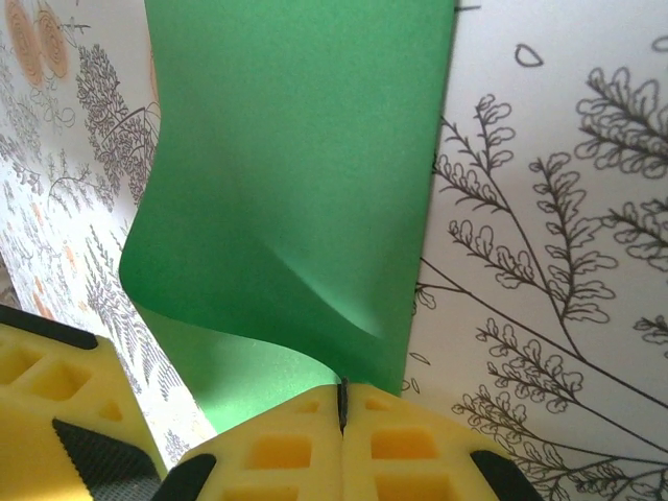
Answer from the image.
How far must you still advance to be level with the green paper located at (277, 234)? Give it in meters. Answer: Roughly 0.027 m.
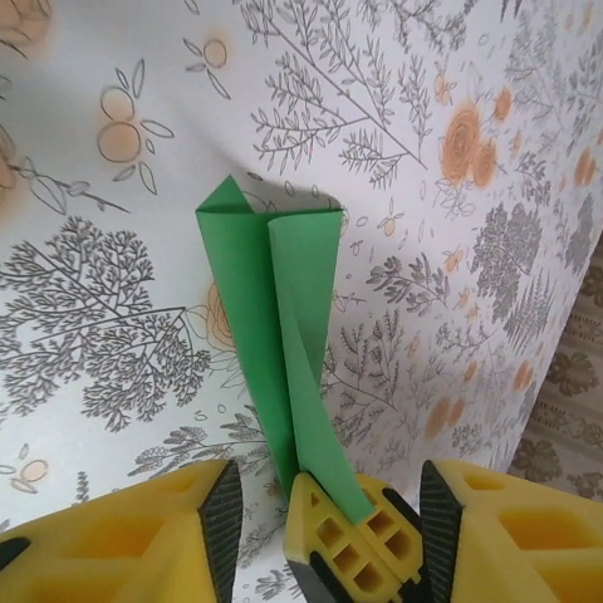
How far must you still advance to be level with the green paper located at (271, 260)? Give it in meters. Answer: Roughly 0.113 m.
